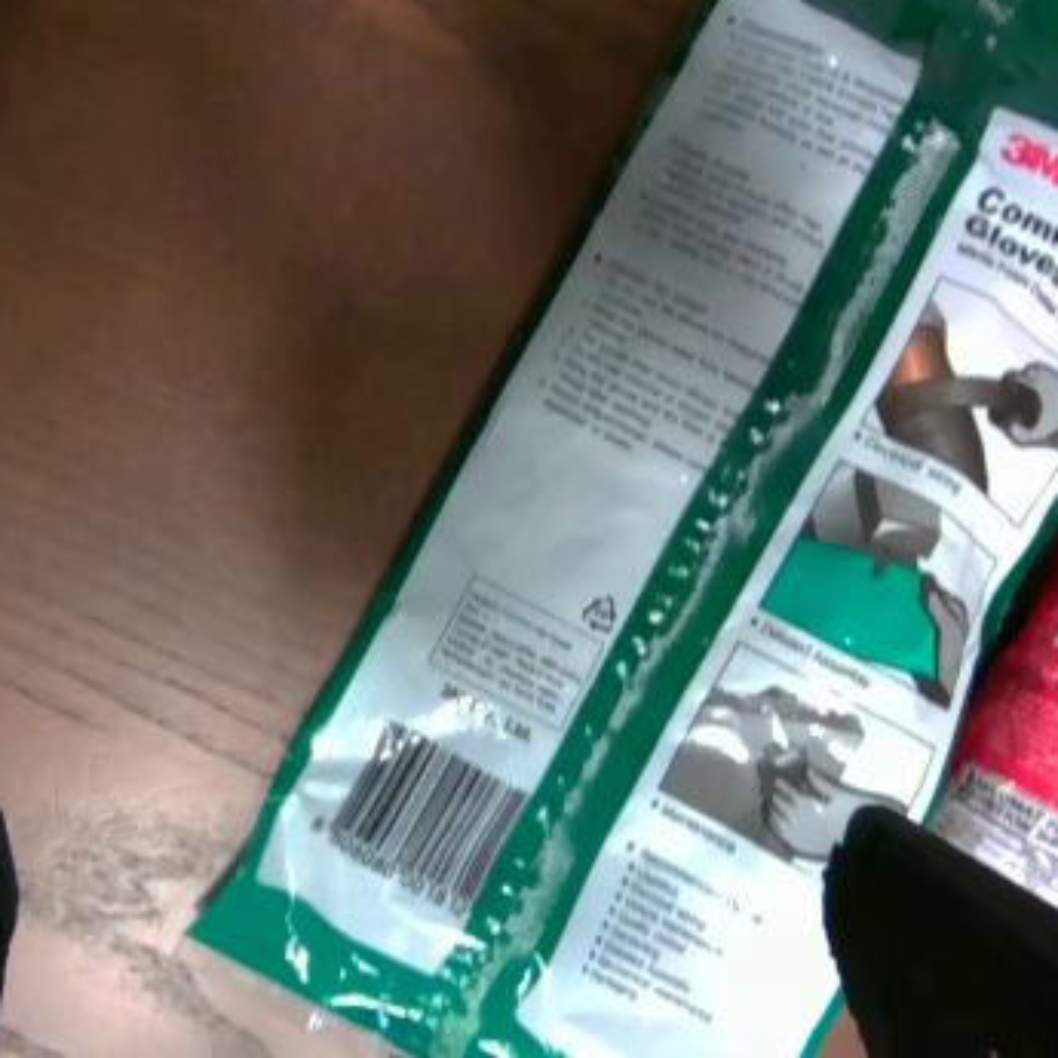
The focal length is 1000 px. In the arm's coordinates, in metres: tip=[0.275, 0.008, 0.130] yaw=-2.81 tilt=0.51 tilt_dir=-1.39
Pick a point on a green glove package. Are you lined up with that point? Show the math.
Green glove package: at (930, 185)
Spot straight below the gripper: (359, 685)
Offset right in the picture ≈ 0.130 m
Offset up in the picture ≈ 0.117 m
Picture right, in the arm's axes = (cos(yaw), sin(yaw)) = (cos(-2.81), sin(-2.81)) = (-0.946, -0.326)
Picture up, in the arm's axes = (-sin(yaw), cos(yaw)) = (0.326, -0.946)
Move = offset right * picture right + offset up * picture up = 0.130 * (-0.946, -0.326) + 0.117 * (0.326, -0.946) = (-0.085, -0.153) m
New position = tip + move = (0.275, 0.008) + (-0.085, -0.153) = (0.190, -0.145) m
Length of the move = sqrt((-0.085)^2 + (-0.153)^2) = 0.175 m
Lined up (within 0.02 m)? 0.175 >= 0.02, so no
